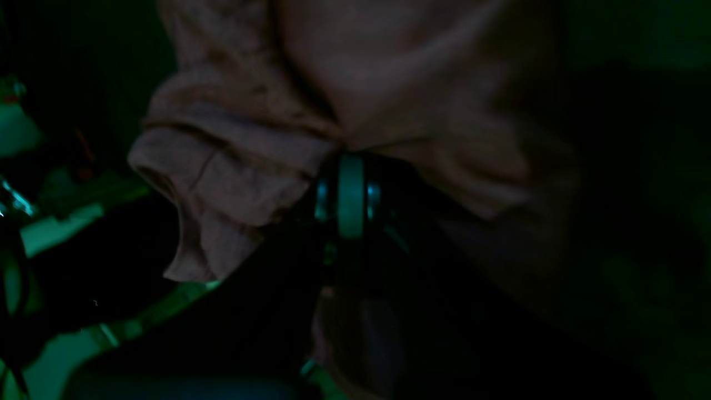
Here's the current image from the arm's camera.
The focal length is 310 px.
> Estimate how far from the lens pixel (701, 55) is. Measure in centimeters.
6.5 cm.
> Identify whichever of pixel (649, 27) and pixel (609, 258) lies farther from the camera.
Pixel (609, 258).
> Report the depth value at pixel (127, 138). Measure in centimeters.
35.0 cm.
